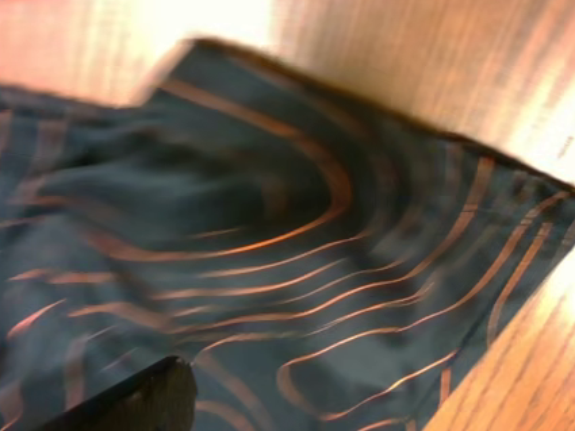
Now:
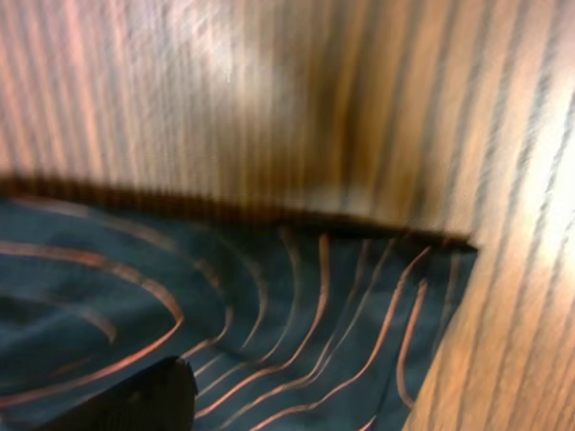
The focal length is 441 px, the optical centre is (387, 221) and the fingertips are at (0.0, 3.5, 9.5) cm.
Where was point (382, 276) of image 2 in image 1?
[514, 210]
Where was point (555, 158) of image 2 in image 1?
out of view
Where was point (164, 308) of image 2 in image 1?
[327, 194]
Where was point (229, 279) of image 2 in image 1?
[402, 178]
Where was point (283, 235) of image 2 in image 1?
[448, 150]
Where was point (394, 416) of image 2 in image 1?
[474, 352]
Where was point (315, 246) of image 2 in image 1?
[475, 166]
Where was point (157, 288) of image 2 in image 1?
[337, 172]
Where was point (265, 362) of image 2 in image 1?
[383, 273]
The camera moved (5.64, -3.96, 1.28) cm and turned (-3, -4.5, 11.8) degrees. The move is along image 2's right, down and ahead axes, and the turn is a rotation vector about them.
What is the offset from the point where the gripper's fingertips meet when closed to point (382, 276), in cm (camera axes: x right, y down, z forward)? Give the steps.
Match in image 1: (514, 210)
Lens distortion: small
Corrected for the turn = (514, 210) rotated by (3, 4.5, -11.8) degrees = (545, 156)
Disparity in x = 545 - 382 = 163 px
Pixels from centre = 545 - 387 = 158 px
Depth = (focal length × move right - pixels from centre × move ahead) / disparity = (441 × 5.64 - 158 × 1.28) / 163 = (2487.24 - 202.24) / 163 = 2285 / 163 = 14.0 cm
Right of the camera = (x - centre x) × depth / focal length = (382 - 387) × 14.0 / 441 = -0.2 cm
Down from the camera = (y - centre y) × depth / focal length = (276 - 221) × 14.0 / 441 = 1.7 cm
Offset = (right, down, depth) - fingertips = (-0.2, 1.7, 14.0) - (0.0, 3.5, 9.5) = (-0.2, -1.8, 4.5) cm
Is that point where the fingertips would close? no
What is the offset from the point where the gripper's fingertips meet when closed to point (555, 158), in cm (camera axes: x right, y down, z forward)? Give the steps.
Match in image 1: out of view, so can't triangulate
Estimated depth ≈ 12.5 cm
Right of the camera = (x - centre x) × depth / focal length = (555 - 387) × 12.5 / 441 = 4.8 cm
Down from the camera = (y - centre y) × depth / focal length = (158 - 221) × 12.5 / 441 = -1.8 cm
Offset = (right, down, depth) - fingertips = (4.8, -1.8, 12.5) - (0.0, 3.5, 9.5) = (4.8, -5.3, 3.0) cm
Is that point where the fingertips would close? no
